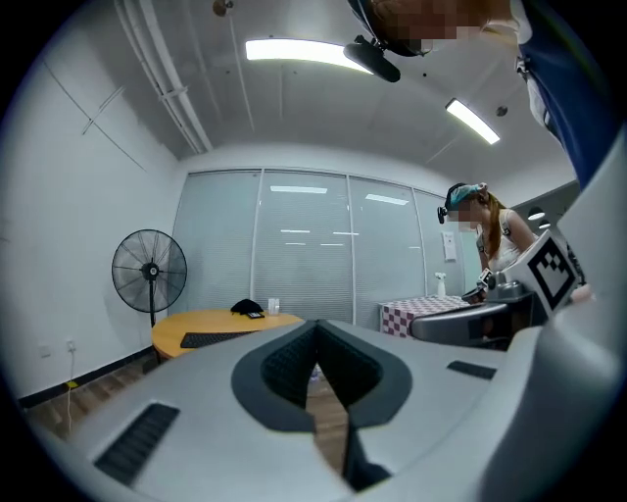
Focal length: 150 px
- Please tell me the depth of the surface at column 265, row 126 as seen from the camera.
- Seen from the camera, the surface at column 265, row 126 lies at a depth of 1.82m.
- Camera distance of the round orange table at column 195, row 325?
- Looking through the camera, the round orange table at column 195, row 325 is about 0.69m away.
- what is distance of the surface at column 209, row 180 to the camera
- The range from the camera to the surface at column 209, row 180 is 1.58m.
- Which is closer to where the photo was taken from, the black keyboard at column 216, row 338 or the surface at column 306, row 284?
- Looking at the black keyboard at column 216, row 338 and the surface at column 306, row 284, the camera sits closer to the black keyboard at column 216, row 338.
- am i right that the surface at column 441, row 236 is further from camera than the surface at column 197, row 278
- Yes.
